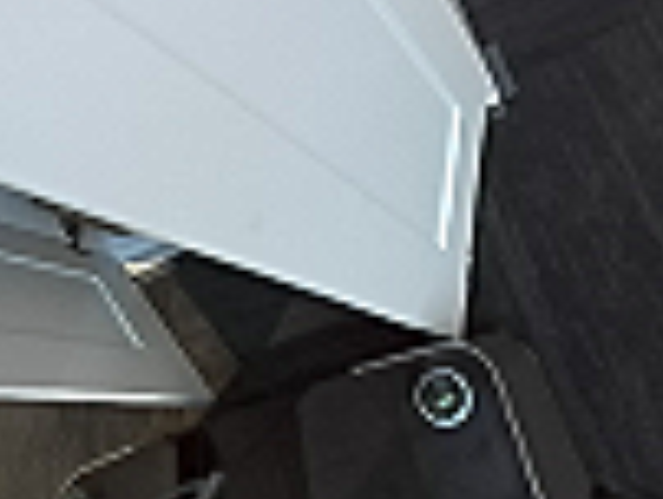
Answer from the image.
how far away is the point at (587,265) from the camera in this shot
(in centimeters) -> 82.6 cm, roughly.
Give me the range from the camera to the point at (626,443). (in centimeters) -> Roughly 75.0 cm from the viewpoint.
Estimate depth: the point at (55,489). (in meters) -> Looks like 1.182 m.
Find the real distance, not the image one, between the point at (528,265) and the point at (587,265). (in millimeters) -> About 79 mm.
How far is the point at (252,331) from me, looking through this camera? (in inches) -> About 41.9 in.
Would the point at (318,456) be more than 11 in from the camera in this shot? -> Yes.
